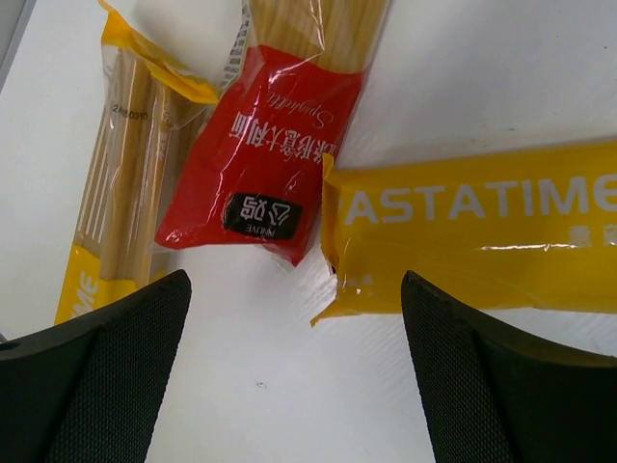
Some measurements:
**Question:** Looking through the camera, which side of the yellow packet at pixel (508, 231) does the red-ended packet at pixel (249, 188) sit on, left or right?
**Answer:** left

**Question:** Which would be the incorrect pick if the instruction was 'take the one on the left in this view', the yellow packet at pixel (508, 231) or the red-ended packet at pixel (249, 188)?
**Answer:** the yellow packet

